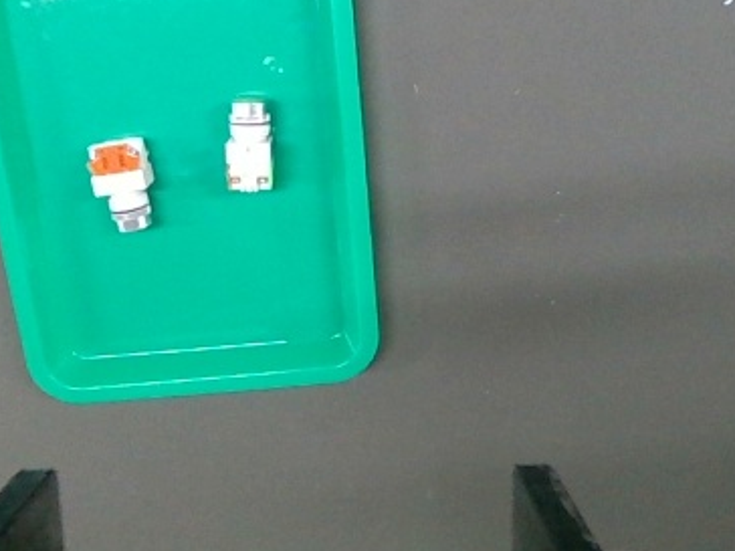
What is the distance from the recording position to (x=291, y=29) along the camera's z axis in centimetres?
53.3

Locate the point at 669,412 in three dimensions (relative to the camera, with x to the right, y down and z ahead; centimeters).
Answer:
(24.3, 11.0, 64.8)

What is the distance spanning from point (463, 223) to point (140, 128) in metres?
0.246

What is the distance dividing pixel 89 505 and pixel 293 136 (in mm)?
353

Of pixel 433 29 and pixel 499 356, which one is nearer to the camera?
pixel 433 29

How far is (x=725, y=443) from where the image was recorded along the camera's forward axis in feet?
2.164

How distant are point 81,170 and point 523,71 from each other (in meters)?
0.327

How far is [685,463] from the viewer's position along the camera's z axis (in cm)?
66.4

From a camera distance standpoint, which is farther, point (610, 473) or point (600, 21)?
point (610, 473)

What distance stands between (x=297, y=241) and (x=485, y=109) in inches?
6.60

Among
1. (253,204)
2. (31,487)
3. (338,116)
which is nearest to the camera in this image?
(31,487)

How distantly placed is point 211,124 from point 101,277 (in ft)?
0.477

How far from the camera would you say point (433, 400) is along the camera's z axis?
2.082 ft

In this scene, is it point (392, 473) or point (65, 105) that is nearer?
point (65, 105)

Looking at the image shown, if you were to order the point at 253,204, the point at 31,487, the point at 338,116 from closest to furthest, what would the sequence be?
the point at 31,487
the point at 338,116
the point at 253,204

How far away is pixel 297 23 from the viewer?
1.746 feet

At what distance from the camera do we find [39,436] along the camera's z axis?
0.629 m

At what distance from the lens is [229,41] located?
1.752 ft

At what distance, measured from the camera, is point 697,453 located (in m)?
0.662

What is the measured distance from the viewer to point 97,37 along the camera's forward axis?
1.733ft

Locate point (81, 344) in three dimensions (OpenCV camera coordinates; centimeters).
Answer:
(-22.1, 5.3, 60.1)

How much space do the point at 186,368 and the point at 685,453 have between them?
0.411 metres

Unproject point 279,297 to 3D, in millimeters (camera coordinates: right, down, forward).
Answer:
(-67, 16, 598)
